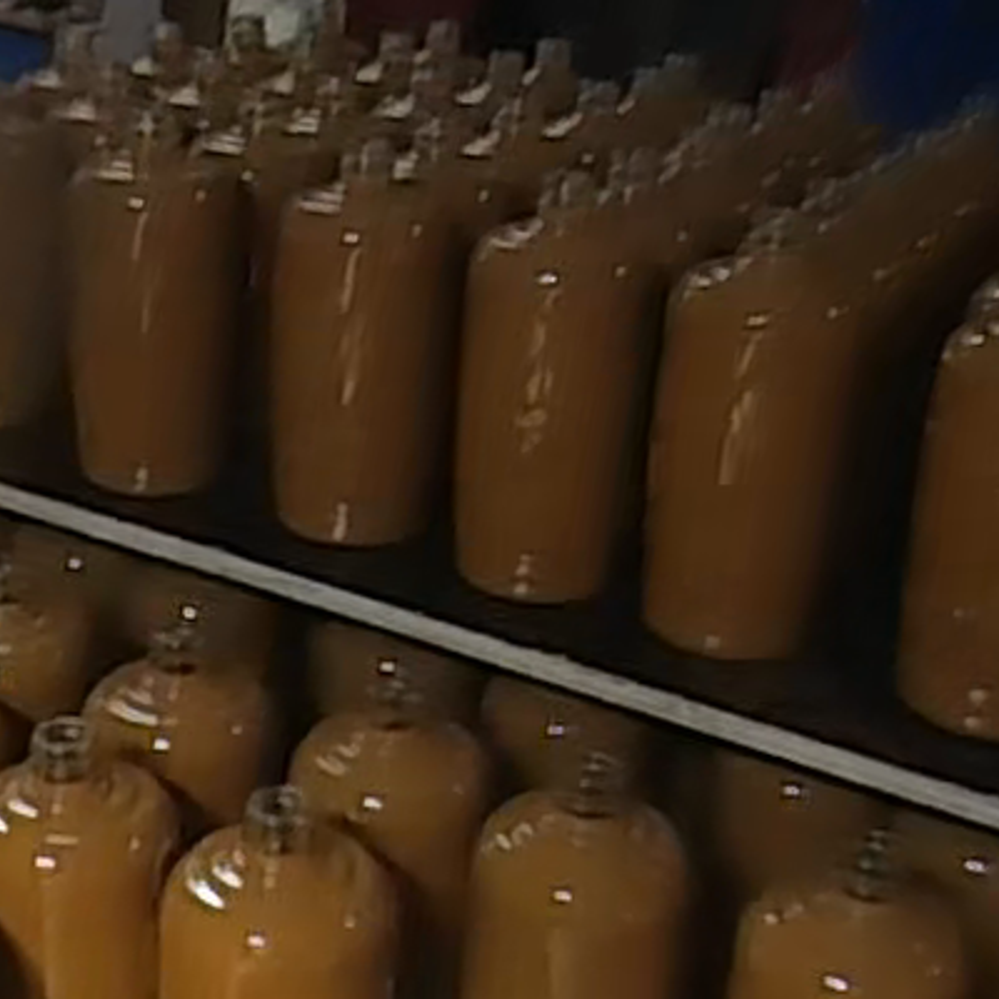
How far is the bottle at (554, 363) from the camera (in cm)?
82.7
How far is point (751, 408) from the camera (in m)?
0.745
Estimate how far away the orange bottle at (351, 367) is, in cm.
85.0
